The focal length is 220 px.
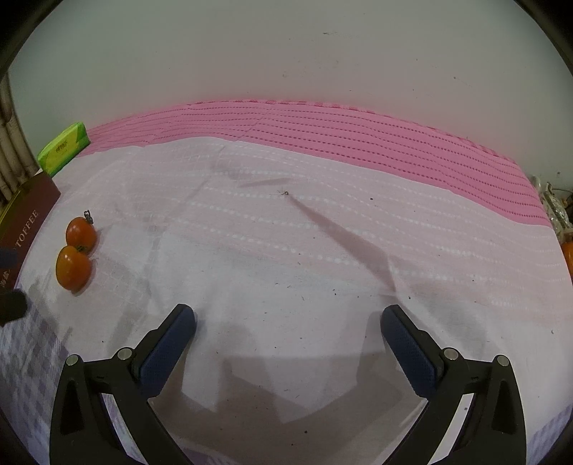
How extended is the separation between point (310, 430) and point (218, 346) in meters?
0.063

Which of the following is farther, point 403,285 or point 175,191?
point 175,191

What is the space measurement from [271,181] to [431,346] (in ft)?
0.485

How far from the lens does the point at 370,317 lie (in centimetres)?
10.8

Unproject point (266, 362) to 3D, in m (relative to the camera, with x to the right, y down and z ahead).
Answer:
(-0.010, 0.058, 0.096)

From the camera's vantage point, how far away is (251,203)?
0.154 meters

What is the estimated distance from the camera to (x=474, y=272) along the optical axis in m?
0.123

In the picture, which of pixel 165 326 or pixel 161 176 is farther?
pixel 161 176

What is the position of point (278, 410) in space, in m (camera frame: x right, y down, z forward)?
(-0.004, 0.078, 0.082)

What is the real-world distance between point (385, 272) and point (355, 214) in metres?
0.047

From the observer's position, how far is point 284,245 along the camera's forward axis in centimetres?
13.4

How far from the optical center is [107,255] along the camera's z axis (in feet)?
0.435

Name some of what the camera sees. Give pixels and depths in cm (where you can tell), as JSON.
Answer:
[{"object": "tablecloth", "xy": [322, 132], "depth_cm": 22.8}, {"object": "green tissue pack", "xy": [64, 148]}]

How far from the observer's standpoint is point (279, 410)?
8.2 centimetres

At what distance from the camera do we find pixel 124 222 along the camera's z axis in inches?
5.99

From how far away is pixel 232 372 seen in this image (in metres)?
0.092

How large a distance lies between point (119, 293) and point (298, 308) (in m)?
0.119

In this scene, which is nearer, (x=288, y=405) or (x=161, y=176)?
(x=288, y=405)
